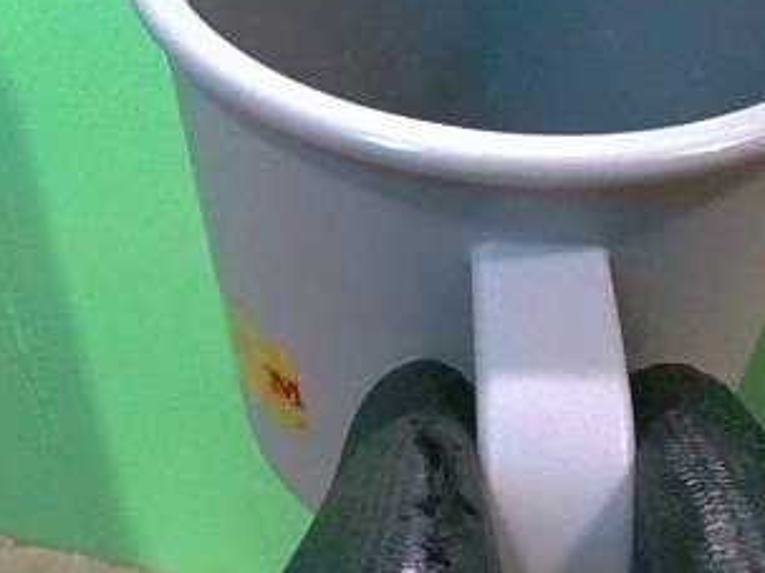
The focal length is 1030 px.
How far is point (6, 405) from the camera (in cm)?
33.3
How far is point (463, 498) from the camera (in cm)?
7.1
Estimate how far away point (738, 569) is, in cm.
6.5
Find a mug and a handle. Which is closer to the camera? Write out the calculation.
Mug: pixel (526, 41), depth ≈ 16.5 cm
Handle: pixel (549, 344), depth ≈ 8.0 cm
Depths: 8.0 < 16.5
Closer to the camera: handle
